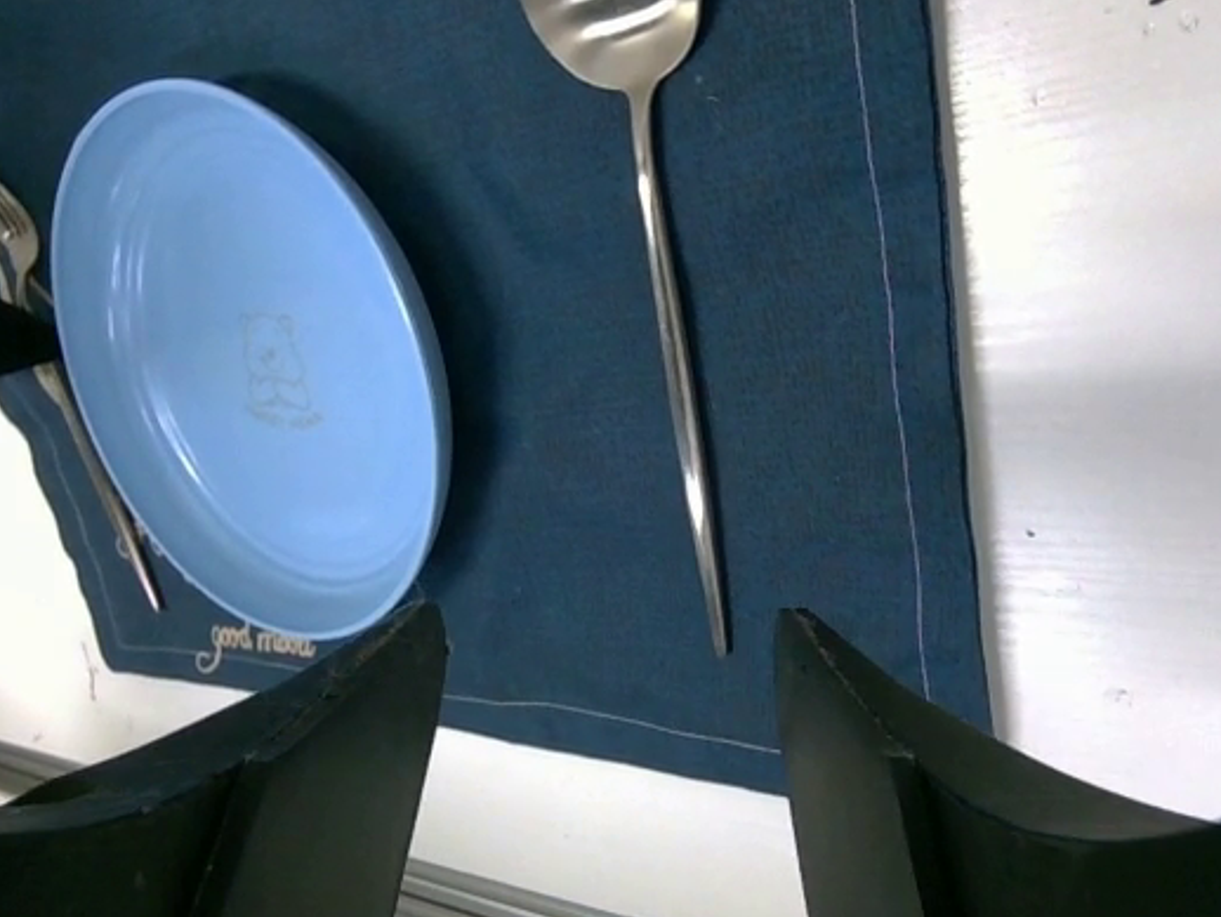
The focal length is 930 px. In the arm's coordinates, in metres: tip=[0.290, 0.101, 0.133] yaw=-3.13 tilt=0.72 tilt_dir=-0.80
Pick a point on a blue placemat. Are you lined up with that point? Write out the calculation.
Blue placemat: at (401, 55)
Going straight down, the gripper lands at: (855, 440)
Offset right in the image ≈ -0.143 m
Offset up in the image ≈ 0.098 m
Image right, in the arm's axes = (cos(yaw), sin(yaw)) = (cos(-3.13), sin(-3.13)) = (-1.000, -0.012)
Image up, in the arm's axes = (-sin(yaw), cos(yaw)) = (0.012, -1.000)
Move = offset right × image right + offset up × image up = -0.143 × (-1.000, -0.012) + 0.098 × (0.012, -1.000) = (0.144, -0.096) m
Target = tip + move = (0.290, 0.101) + (0.144, -0.096) = (0.434, 0.005) m
Length of the move = √(0.144² + (-0.096)²) = 0.173 m
Lined up (within 0.02 m)? 0.173 ≥ 0.02, so no
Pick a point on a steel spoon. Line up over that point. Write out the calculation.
Steel spoon: at (611, 12)
Going straight down, the gripper lands at: (855, 440)
Offset right in the image ≈ -0.066 m
Offset up in the image ≈ 0.103 m
Image right, in the arm's axes = (cos(yaw), sin(yaw)) = (cos(-3.13), sin(-3.13)) = (-1.000, -0.012)
Image up, in the arm's axes = (-sin(yaw), cos(yaw)) = (0.012, -1.000)
Move = offset right × image right + offset up × image up = -0.066 × (-1.000, -0.012) + 0.103 × (0.012, -1.000) = (0.067, -0.102) m
Target = tip + move = (0.290, 0.101) + (0.067, -0.102) = (0.357, -0.001) m
Length of the move = √(0.067² + (-0.102)²) = 0.122 m
Lined up before moving (within 0.02 m)? 0.122 ≥ 0.02, so no
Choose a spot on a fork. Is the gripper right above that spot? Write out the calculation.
Fork: at (3, 225)
Going straight down, the gripper lands at: (855, 440)
Offset right in the image ≈ -0.387 m
Offset up in the image ≈ 0.041 m
Image right, in the arm's axes = (cos(yaw), sin(yaw)) = (cos(-3.13), sin(-3.13)) = (-1.000, -0.012)
Image up, in the arm's axes = (-sin(yaw), cos(yaw)) = (0.012, -1.000)
Move = offset right × image right + offset up × image up = -0.387 × (-1.000, -0.012) + 0.041 × (0.012, -1.000) = (0.387, -0.036) m
Target = tip + move = (0.290, 0.101) + (0.387, -0.036) = (0.677, 0.065) m
Length of the move = √(0.387² + (-0.036)²) = 0.389 m
Lined up (within 0.02 m)? 0.389 ≥ 0.02, so no
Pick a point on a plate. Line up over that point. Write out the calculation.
Plate: at (251, 342)
Going straight down, the gripper lands at: (855, 440)
Offset right in the image ≈ -0.232 m
Offset up in the image ≈ 0.004 m
Image right, in the arm's axes = (cos(yaw), sin(yaw)) = (cos(-3.13), sin(-3.13)) = (-1.000, -0.012)
Image up, in the arm's axes = (-sin(yaw), cos(yaw)) = (0.012, -1.000)
Move = offset right × image right + offset up × image up = -0.232 × (-1.000, -0.012) + 0.004 × (0.012, -1.000) = (0.232, -0.001) m
Target = tip + move = (0.290, 0.101) + (0.232, -0.001) = (0.522, 0.100) m
Length of the move = √(0.232² + (-0.001)²) = 0.232 m
Lined up before moving (within 0.02 m)? 0.232 ≥ 0.02, so no
